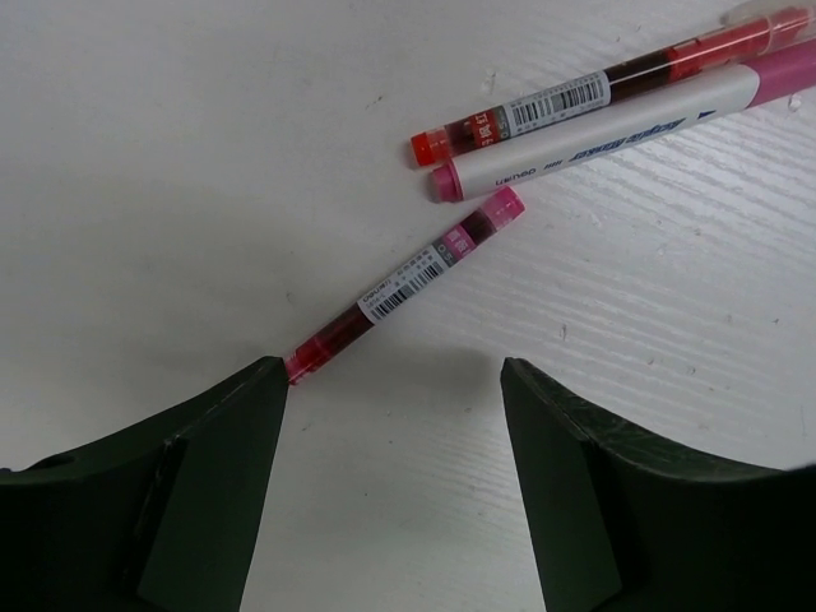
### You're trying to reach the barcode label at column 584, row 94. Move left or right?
right

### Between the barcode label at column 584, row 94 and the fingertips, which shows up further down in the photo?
the fingertips

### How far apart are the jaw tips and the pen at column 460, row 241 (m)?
0.043m

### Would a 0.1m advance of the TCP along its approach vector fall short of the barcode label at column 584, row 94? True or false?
false

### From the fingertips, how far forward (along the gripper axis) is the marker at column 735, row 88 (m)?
0.054m

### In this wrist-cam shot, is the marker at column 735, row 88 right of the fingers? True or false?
true

